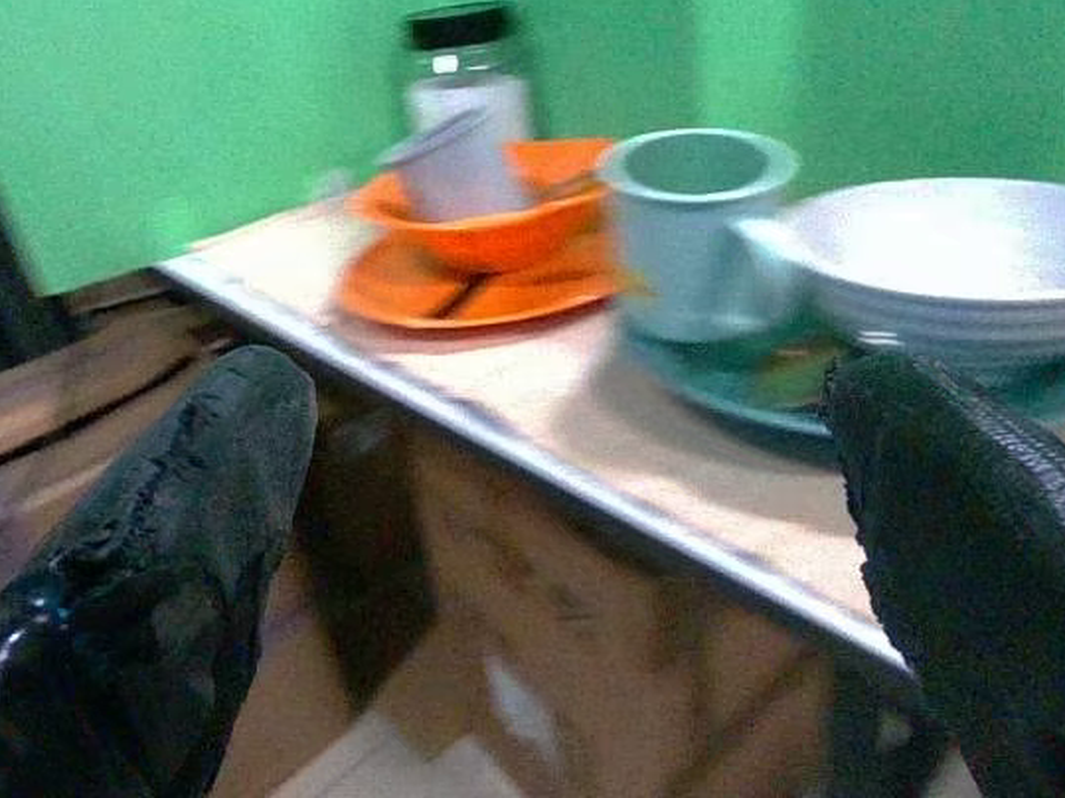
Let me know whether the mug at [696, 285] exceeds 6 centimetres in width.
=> Yes
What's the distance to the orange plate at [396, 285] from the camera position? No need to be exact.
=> 50 centimetres
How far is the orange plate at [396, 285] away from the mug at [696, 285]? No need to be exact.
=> 22 centimetres
